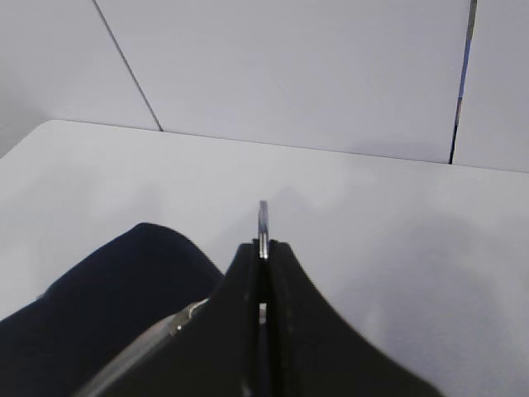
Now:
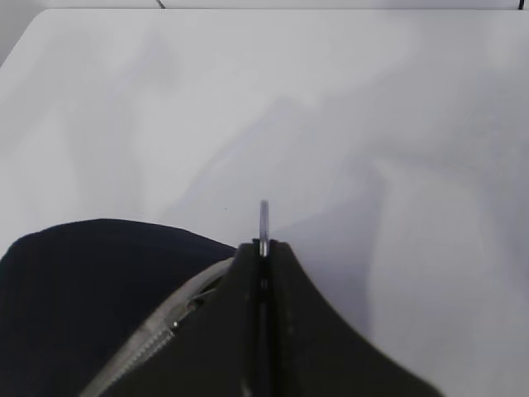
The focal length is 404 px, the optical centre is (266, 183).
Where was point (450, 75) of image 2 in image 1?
[396, 207]
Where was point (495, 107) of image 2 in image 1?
[432, 234]
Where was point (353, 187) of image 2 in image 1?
hidden
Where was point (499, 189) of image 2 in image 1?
[438, 302]
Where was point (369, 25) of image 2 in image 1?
[332, 162]
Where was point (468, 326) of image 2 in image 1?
out of view
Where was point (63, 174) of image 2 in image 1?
[38, 267]
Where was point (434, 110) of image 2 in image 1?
[384, 233]
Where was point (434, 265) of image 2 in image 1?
hidden
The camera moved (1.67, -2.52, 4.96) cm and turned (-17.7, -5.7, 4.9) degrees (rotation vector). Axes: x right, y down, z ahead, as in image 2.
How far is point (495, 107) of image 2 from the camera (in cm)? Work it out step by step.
Match in image 1: (432, 234)
Lens distortion: small
Without the rotation = (432, 234) rotated by (17.7, 5.7, -4.9) degrees = (483, 90)
Parallax in y = 90 - 107 = -17 px
Pixels from centre = 90 - 183 = -93 px
Depth = (focal length * move down - pixels from centre * move ahead) / parallax = (404 * (-2.52) - (-93) * 4.96) / (-17) = (-1018.08 - (-461.28)) / (-17) = -556.8 / (-17) = 32.8 cm
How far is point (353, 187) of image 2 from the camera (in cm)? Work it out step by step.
Match in image 1: hidden, so can't triangulate
Depth ≈ 33.8 cm
